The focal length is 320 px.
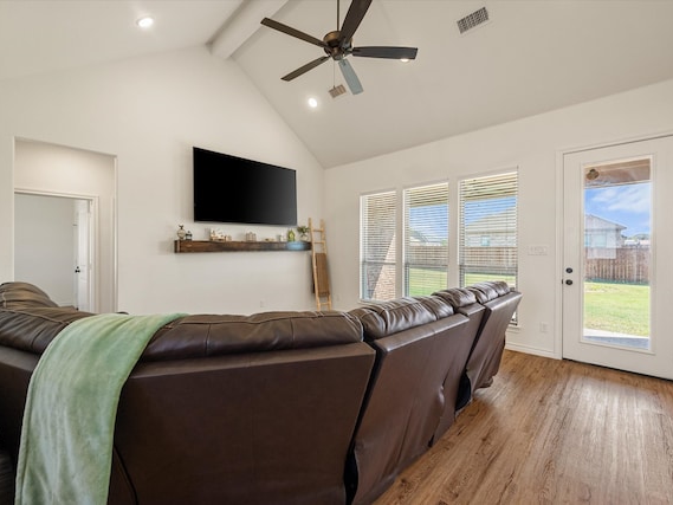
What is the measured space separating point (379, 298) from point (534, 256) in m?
2.54

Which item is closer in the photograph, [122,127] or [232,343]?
[232,343]

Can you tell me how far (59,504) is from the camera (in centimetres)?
101

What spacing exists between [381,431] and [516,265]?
3278 mm

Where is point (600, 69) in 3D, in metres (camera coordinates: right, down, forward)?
(2.57, -1.79, 3.09)

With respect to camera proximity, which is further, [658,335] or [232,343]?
[658,335]

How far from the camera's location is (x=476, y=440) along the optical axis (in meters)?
2.05

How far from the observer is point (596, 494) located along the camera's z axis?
1.60m

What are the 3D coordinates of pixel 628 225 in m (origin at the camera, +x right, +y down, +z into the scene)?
(2.95, -0.27, 3.20)

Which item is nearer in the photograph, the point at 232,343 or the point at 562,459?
the point at 232,343

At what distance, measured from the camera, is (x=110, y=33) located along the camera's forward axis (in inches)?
124

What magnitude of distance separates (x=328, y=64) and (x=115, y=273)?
12.5 feet

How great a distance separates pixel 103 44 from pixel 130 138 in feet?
3.34

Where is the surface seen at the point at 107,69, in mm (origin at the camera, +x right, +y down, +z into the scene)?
(-2736, -2184, 3772)

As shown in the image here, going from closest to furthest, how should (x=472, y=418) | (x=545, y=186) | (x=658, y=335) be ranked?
(x=472, y=418), (x=658, y=335), (x=545, y=186)

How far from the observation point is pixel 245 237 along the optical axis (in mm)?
5114

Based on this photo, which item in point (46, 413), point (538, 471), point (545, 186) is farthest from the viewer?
point (545, 186)

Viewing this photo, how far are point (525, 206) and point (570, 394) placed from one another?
2114 millimetres

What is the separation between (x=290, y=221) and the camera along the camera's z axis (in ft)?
18.5

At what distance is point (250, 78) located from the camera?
5.15 meters

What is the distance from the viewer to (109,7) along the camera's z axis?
2.73 meters

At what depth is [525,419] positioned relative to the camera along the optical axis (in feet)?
7.57

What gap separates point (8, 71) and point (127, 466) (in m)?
3.96
